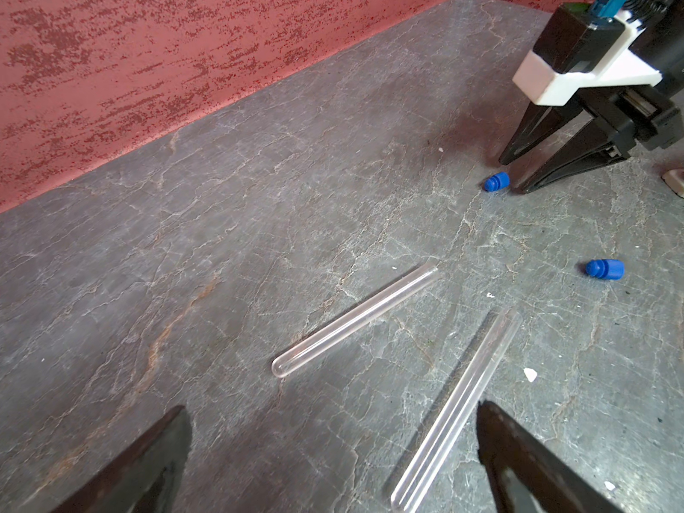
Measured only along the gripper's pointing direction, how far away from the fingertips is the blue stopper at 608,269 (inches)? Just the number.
5.6
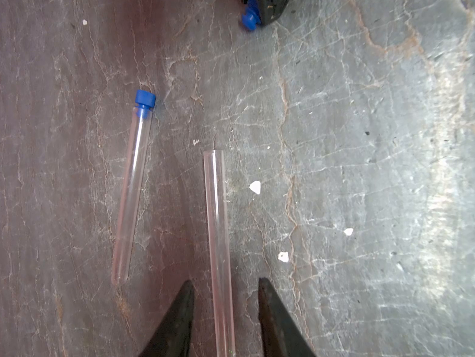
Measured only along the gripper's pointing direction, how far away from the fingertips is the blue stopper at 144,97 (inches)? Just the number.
4.7
